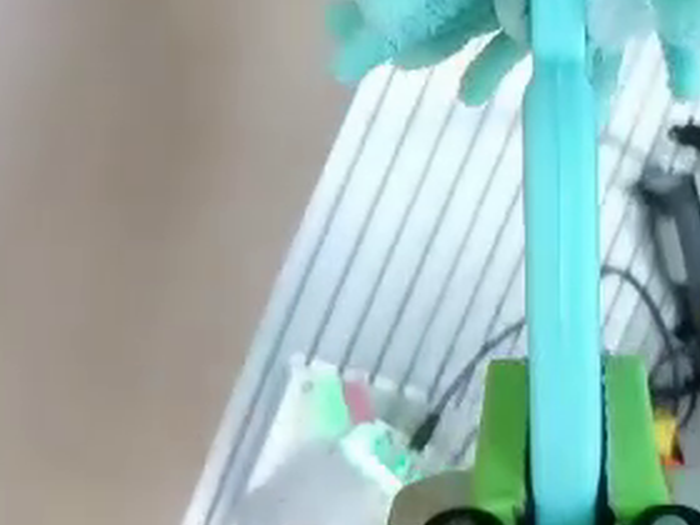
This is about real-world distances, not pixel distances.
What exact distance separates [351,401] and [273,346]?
0.261 ft

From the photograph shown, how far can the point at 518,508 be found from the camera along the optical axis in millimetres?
117

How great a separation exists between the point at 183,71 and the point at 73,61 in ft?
0.202

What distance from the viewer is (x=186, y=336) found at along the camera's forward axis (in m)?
0.528

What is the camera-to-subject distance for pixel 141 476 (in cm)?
54.1

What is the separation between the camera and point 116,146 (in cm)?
48.5

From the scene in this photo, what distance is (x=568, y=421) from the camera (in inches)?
4.68

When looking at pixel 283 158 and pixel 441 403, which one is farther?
pixel 441 403

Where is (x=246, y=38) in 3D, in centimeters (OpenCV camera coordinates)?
(-5.9, -12.4, 49.5)

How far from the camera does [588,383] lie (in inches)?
4.71

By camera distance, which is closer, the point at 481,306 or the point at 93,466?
the point at 93,466

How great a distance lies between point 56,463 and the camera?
51.8 cm

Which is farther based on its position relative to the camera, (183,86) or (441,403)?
(441,403)

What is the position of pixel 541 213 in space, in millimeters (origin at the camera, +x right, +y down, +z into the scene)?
(27, -7, 124)

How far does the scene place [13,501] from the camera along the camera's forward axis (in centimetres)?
51.4

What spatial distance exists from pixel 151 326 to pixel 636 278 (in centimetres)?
48.5

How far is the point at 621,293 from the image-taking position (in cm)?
81.4

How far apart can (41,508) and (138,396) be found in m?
0.096

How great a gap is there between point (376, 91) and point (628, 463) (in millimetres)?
586

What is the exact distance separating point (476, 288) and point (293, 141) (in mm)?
289

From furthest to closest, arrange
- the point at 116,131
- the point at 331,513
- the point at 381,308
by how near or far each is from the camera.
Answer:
the point at 381,308
the point at 331,513
the point at 116,131

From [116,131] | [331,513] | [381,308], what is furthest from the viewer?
[381,308]

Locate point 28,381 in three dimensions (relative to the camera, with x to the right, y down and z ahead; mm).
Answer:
(-185, 70, 500)
